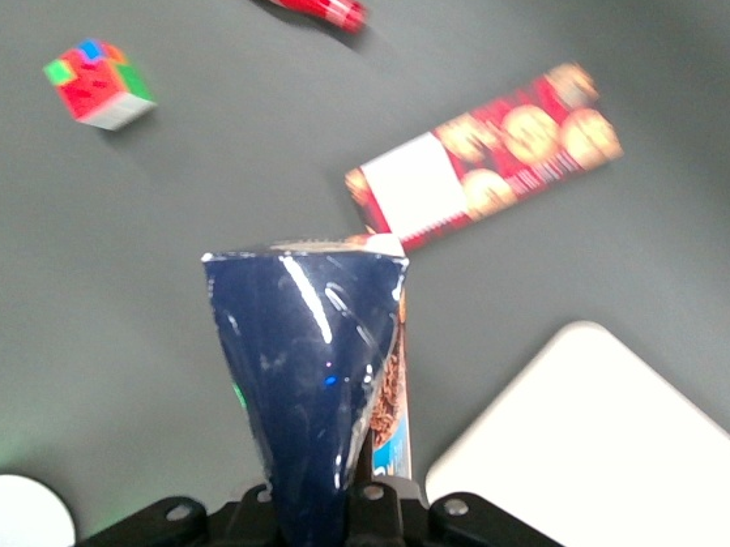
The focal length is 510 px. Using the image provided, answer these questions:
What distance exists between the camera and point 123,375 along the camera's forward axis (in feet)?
1.677

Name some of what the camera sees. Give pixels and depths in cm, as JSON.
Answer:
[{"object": "cookie box", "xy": [482, 157], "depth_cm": 39.8}]

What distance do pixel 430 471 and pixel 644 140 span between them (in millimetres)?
348

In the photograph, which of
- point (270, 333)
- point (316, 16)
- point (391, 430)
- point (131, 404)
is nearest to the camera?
point (270, 333)

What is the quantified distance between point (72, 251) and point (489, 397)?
42.2cm

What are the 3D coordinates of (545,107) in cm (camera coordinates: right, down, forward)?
(13.9, -12.8, 39.3)

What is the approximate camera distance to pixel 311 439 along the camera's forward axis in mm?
103

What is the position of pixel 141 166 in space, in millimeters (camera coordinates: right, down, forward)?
(-200, -96, 454)

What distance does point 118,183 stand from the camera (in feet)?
1.509

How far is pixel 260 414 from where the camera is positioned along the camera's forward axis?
0.338 ft

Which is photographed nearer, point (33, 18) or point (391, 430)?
point (391, 430)

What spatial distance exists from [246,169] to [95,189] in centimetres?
14.4

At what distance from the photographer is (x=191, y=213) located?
0.462 metres

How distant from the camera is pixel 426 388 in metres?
0.479

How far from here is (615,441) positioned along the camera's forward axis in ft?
1.486

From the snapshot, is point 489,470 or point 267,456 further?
point 489,470

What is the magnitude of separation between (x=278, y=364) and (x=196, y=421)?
0.464 meters

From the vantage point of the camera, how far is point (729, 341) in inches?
17.35
